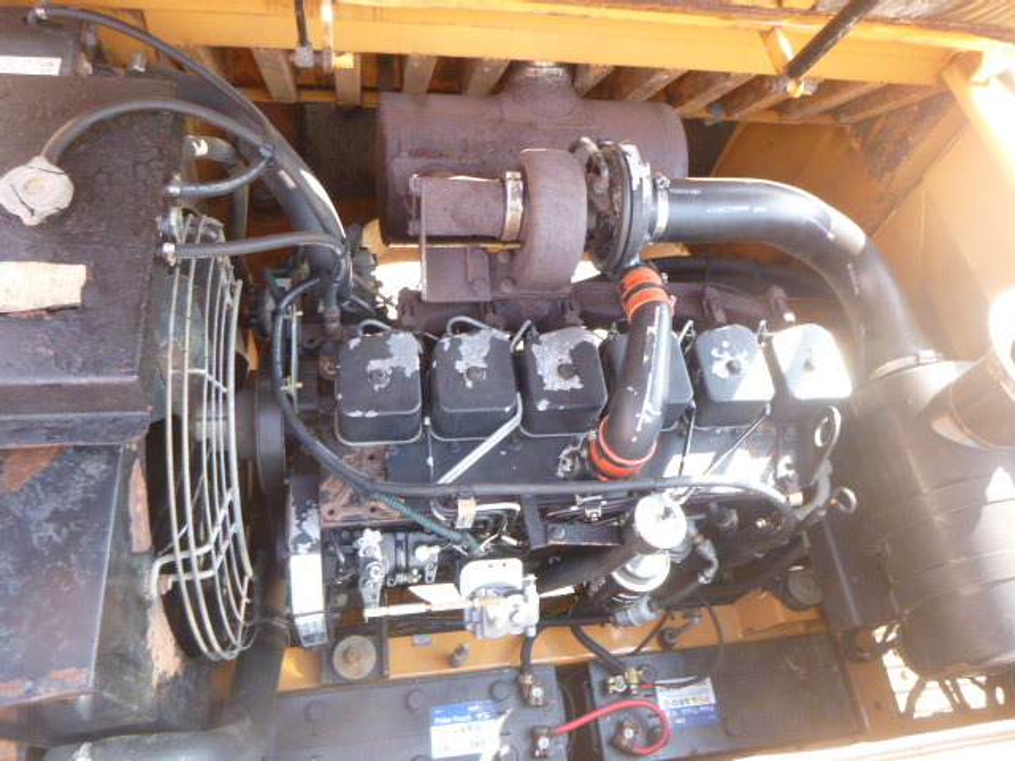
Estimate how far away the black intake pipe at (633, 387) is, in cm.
94.5
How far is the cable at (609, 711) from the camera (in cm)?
116.5
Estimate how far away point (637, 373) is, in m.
0.887
